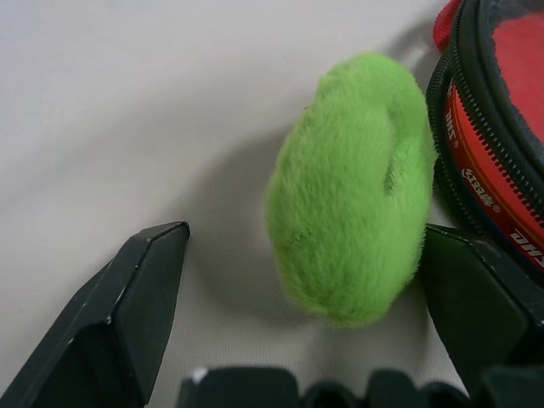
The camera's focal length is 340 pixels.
How long is the green ball @ (350,187) at its longest point?
around 6.6 centimetres
